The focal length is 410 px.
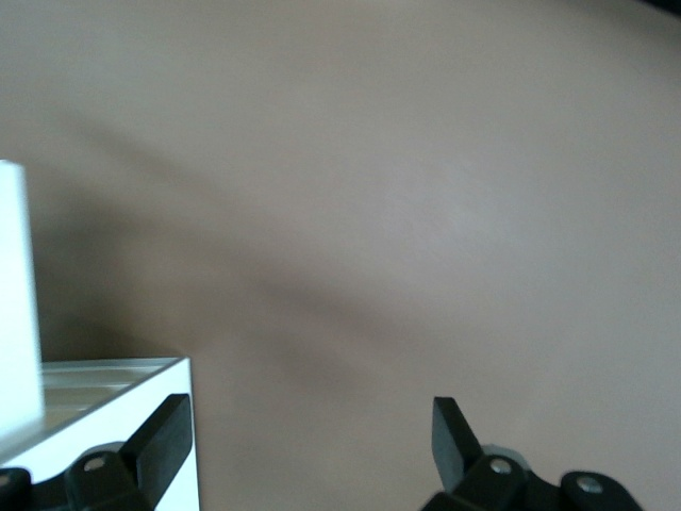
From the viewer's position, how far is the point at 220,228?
513 millimetres

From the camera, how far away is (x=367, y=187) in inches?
19.23

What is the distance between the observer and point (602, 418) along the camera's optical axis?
46.7cm

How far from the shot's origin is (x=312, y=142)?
49.4 centimetres

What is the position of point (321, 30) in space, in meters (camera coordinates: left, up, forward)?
(0.025, 0.270, 0.486)

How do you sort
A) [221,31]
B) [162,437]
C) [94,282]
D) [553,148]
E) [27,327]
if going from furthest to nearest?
[94,282] > [221,31] > [553,148] > [27,327] > [162,437]

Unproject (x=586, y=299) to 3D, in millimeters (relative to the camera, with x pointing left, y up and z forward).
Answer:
(-276, -48, 463)

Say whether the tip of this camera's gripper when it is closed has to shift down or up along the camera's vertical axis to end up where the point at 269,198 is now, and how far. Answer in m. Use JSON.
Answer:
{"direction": "up", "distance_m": 0.131}

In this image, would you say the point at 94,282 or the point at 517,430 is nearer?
the point at 517,430

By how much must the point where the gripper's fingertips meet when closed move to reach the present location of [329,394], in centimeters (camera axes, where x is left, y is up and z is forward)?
(0.6, -10.9, 34.3)

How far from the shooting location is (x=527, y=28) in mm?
457

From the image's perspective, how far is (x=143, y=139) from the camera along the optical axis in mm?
521

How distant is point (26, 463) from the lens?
278 mm

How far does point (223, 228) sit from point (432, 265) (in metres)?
0.26

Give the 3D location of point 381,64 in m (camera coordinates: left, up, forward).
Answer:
(-0.045, 0.225, 0.479)

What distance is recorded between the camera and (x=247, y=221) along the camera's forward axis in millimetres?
509

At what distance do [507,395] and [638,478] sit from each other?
0.17 m

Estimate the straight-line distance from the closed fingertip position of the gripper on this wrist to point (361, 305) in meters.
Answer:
0.33

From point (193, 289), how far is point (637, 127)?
55.1 centimetres

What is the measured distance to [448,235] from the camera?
479 millimetres

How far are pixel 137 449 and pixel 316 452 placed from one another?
442mm

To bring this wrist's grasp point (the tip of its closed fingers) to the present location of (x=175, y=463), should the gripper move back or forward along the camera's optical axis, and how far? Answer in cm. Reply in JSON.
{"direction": "back", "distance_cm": 2.8}

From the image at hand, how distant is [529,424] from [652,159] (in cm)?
32.8

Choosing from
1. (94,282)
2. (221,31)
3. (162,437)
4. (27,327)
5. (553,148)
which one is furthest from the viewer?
(94,282)

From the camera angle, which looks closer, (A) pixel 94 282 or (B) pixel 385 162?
(B) pixel 385 162

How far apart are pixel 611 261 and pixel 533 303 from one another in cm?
9.6

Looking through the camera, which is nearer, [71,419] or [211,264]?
[71,419]
